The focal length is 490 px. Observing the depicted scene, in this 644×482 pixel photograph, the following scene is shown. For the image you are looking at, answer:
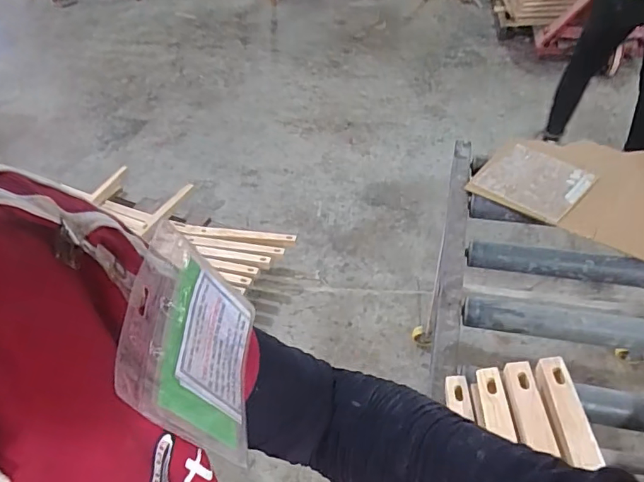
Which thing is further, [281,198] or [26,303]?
[281,198]

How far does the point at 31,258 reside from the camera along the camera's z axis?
0.187 meters

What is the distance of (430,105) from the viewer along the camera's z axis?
2536 millimetres

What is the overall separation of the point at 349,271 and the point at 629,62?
1.758 metres

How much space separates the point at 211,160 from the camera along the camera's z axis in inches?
97.10

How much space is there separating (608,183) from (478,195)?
276 millimetres

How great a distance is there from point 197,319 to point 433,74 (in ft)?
9.062

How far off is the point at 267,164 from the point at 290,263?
697mm

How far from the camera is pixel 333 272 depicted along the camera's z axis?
184.9 cm

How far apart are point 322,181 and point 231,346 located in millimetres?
1956

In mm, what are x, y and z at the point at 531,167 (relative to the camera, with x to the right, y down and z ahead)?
(457, -160, 1055)

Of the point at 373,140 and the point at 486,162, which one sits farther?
the point at 373,140

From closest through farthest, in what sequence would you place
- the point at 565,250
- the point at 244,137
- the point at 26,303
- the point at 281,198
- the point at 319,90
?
the point at 26,303, the point at 565,250, the point at 281,198, the point at 244,137, the point at 319,90

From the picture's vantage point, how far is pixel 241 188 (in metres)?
2.228

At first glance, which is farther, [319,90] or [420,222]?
[319,90]

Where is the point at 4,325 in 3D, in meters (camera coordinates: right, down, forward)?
(-0.116, 0.031, 0.180)

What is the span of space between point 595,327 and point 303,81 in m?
2.366

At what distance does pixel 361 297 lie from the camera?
1742 millimetres

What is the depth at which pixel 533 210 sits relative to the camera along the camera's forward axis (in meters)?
0.988

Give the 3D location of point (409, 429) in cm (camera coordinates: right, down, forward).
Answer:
(5.1, 11.1, 28.2)

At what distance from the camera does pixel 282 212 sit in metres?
2.155

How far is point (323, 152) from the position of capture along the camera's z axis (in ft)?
7.620

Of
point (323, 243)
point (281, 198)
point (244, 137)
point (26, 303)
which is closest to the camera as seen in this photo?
point (26, 303)
